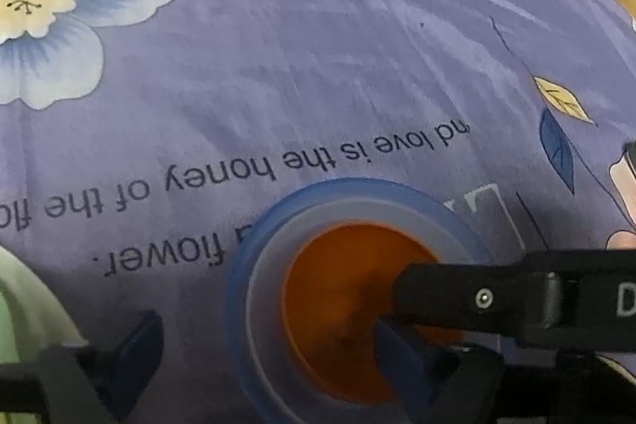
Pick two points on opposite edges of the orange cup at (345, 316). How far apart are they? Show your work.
Actual size ≈ 5.5 cm
Endpoints: (323, 392), (374, 223)
Size in the image = √((374 − 323)² + (392 − 223)²) = 177 px
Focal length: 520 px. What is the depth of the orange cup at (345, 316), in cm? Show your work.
Distance from the camera = focal length × actual size ÷ size in the image = 520 × 5.5 ÷ 177 = 16.2 cm
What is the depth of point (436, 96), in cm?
28.1
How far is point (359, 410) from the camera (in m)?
0.14
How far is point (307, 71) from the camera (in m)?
0.27
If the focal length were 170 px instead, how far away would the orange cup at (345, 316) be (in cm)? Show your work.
Distance from the camera = focal length × actual size ÷ size in the image = 170 × 5.5 ÷ 177 = 5.3 cm
